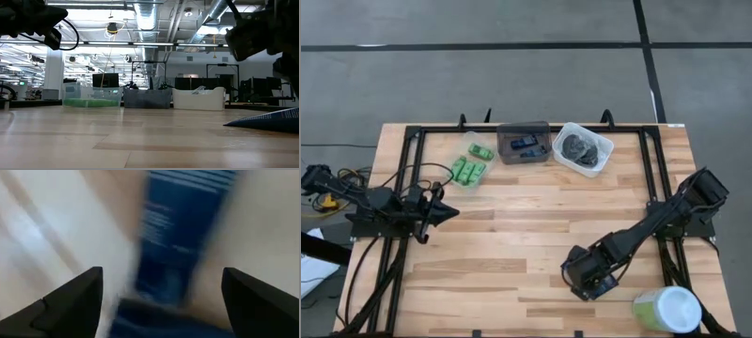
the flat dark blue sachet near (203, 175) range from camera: 9.6 centimetres
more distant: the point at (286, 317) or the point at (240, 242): the point at (240, 242)
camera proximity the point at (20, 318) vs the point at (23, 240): the point at (20, 318)
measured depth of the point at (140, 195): 12.1 centimetres
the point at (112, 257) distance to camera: 14.1 centimetres
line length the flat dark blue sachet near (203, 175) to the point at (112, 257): 6.7 centimetres
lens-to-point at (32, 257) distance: 15.4 centimetres
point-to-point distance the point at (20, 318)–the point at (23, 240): 9.9 centimetres
